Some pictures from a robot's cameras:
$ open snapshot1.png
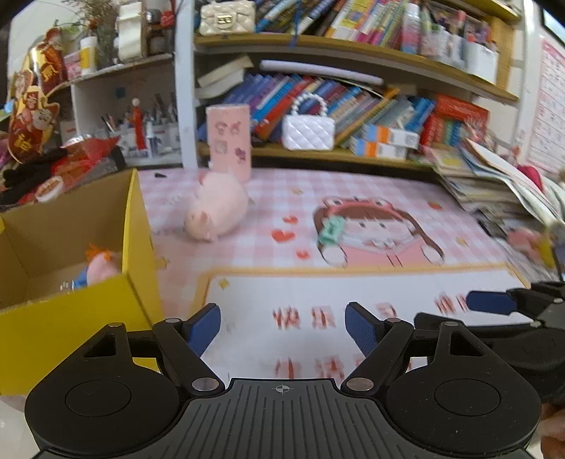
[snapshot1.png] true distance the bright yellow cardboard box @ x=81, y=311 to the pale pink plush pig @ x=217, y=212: 23.6 centimetres
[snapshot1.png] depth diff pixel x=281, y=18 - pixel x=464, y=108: -12.6 centimetres
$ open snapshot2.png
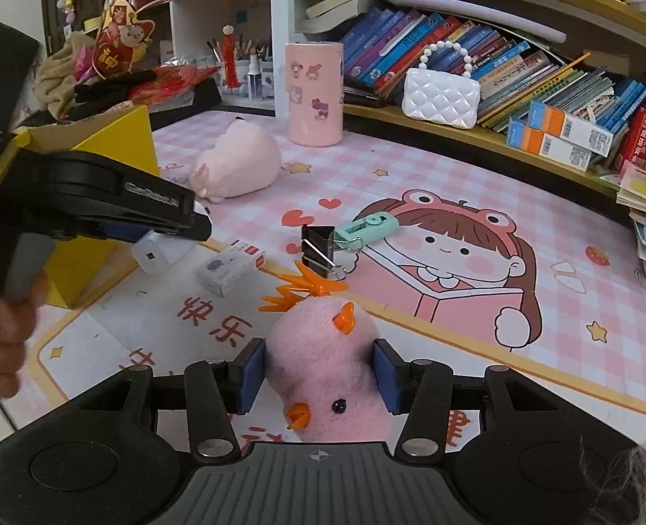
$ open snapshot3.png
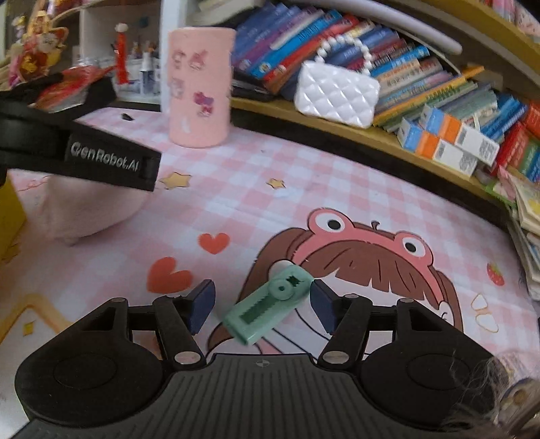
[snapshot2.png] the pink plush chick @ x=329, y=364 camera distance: 11.9 centimetres
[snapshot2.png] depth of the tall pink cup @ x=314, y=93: 46.7 centimetres
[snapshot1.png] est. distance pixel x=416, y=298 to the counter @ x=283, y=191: 32.8 centimetres
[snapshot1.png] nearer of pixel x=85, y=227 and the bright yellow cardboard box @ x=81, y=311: the bright yellow cardboard box @ x=81, y=311
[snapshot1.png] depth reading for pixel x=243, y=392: 5.7 centimetres
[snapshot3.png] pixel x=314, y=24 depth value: 31.7 centimetres
